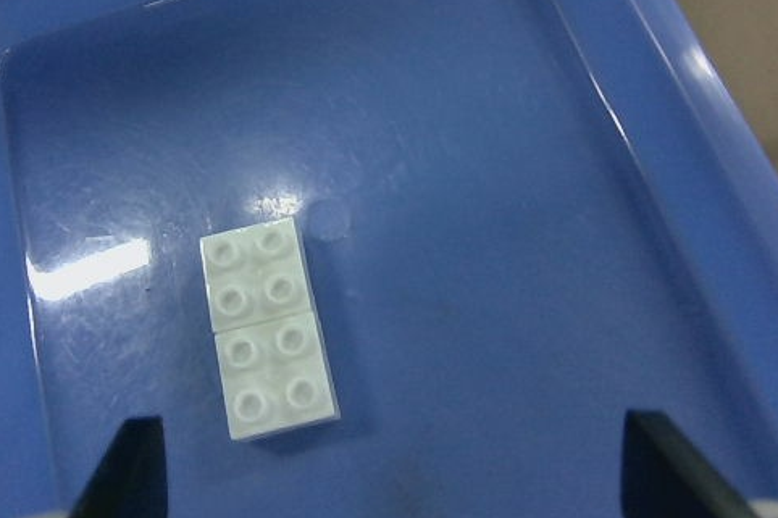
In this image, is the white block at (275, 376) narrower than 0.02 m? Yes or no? no
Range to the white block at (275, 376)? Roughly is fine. 0.23 m
